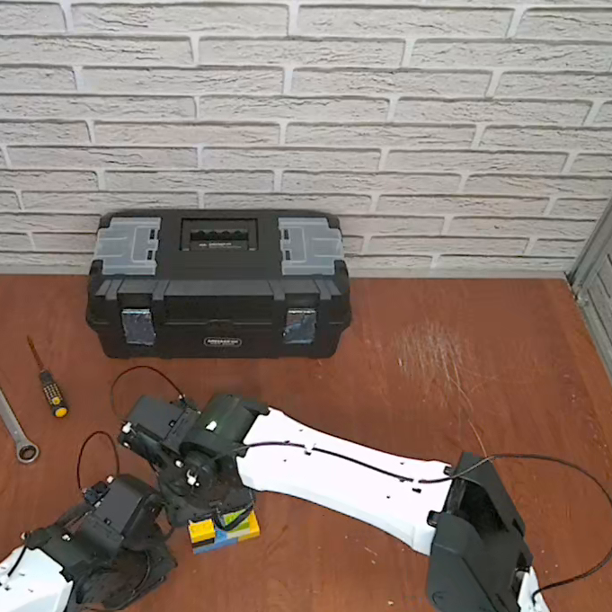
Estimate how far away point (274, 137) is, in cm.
105.1
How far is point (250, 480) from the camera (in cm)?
58.7
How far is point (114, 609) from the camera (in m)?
0.774
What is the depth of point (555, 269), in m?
1.253
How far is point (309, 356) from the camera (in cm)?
109.9
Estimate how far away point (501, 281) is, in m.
1.220
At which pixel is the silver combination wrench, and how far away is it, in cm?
(25, 451), 98.6 cm
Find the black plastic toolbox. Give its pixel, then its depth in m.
(164, 284), 0.970 m
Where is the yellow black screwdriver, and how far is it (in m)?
(52, 394), 1.025 m
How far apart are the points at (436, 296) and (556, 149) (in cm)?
31.2
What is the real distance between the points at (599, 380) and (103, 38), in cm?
95.2
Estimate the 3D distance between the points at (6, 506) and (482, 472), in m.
0.683
